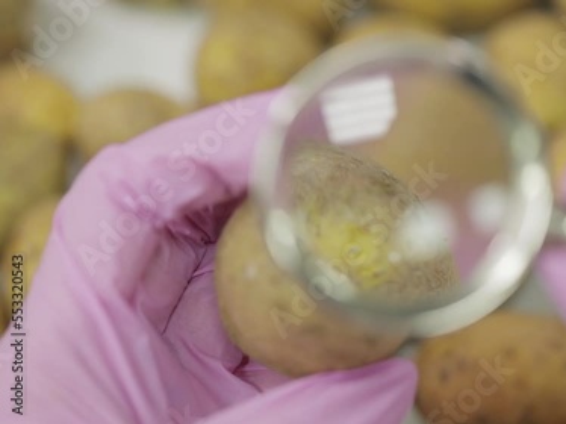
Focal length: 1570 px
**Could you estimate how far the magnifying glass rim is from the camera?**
About 0.337 metres.

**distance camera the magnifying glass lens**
About 0.358 metres.

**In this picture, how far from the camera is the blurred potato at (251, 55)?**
About 0.510 metres.

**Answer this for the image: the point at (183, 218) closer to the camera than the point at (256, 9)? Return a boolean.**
True

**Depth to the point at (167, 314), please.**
About 0.436 metres.

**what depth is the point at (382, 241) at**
About 0.340 metres.

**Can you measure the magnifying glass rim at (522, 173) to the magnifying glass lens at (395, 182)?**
About 0.034 metres.

